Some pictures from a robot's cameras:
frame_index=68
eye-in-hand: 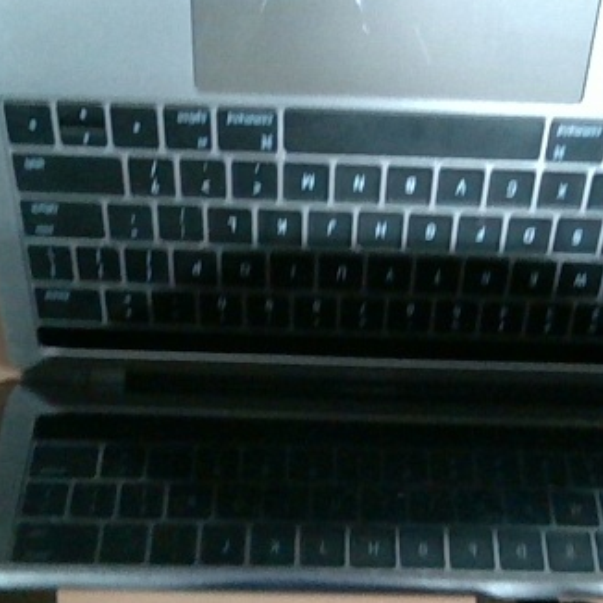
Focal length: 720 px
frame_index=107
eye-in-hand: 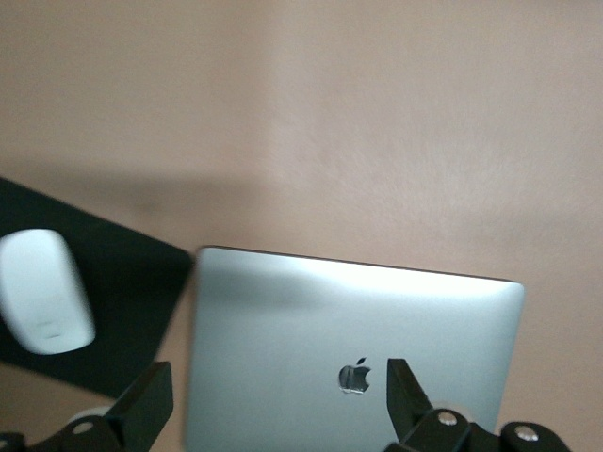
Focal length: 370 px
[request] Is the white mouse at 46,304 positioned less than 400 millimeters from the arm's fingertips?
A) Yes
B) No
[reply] A) Yes
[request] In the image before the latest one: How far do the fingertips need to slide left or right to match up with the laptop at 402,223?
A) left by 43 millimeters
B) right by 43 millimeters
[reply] B) right by 43 millimeters
